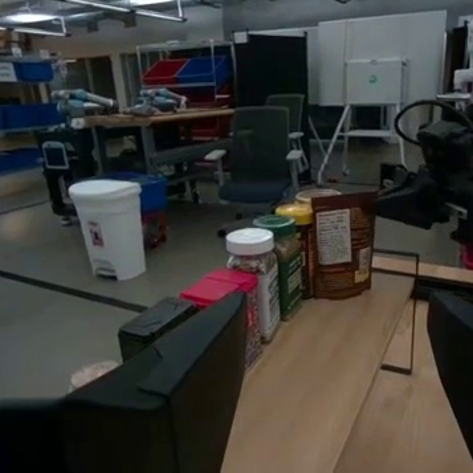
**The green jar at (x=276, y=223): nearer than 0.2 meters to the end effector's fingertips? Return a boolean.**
false

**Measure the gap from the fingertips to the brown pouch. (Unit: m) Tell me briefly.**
It measures 0.385 meters.

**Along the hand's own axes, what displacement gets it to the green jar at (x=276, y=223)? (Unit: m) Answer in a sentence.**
The gripper should go 0.037 meters to the left, 0.080 meters down and 0.323 meters forward.

